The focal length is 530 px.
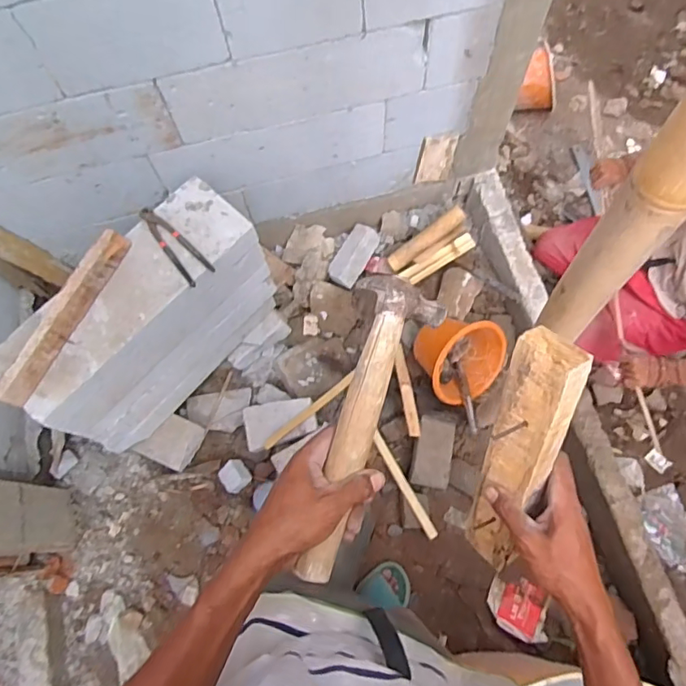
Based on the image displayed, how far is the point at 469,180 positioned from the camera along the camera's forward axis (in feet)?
5.547

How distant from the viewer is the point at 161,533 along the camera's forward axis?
144.8 cm

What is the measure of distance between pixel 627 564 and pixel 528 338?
3.878ft

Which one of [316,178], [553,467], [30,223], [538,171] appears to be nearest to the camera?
[553,467]

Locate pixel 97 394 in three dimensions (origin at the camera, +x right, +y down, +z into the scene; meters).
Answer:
(-0.524, 0.110, 1.128)

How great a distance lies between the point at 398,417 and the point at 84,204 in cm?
101.8

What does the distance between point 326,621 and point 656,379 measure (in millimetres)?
1137

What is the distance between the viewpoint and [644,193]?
443 millimetres

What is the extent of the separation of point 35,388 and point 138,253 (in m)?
0.347

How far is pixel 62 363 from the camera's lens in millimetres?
1064

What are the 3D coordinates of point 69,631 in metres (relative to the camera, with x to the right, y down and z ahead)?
(-0.695, 0.734, 1.344)

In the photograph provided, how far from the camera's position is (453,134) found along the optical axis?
4.823 ft

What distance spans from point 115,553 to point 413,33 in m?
1.473

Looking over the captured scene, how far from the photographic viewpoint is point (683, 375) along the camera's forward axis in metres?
1.356

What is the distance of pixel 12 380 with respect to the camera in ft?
3.308

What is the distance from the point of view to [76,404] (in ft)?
3.596

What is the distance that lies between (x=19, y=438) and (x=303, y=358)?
2.549 ft

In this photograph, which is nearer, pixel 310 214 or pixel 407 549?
pixel 407 549

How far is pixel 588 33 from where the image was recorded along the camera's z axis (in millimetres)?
2344

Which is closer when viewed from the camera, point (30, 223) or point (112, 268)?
point (112, 268)

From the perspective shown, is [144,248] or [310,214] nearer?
[144,248]

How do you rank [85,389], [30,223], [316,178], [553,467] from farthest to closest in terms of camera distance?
[316,178], [30,223], [85,389], [553,467]

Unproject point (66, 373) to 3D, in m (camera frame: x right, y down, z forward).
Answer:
(-0.550, 0.061, 1.051)
